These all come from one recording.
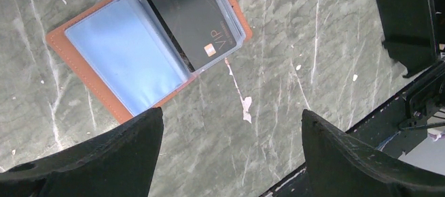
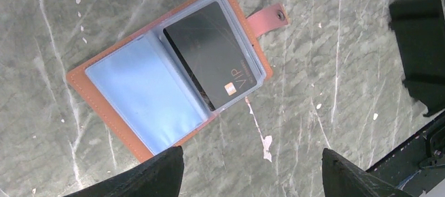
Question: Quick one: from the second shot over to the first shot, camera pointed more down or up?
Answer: down

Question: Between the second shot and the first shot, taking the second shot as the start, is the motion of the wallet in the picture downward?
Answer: no

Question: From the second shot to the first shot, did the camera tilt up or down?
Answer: down

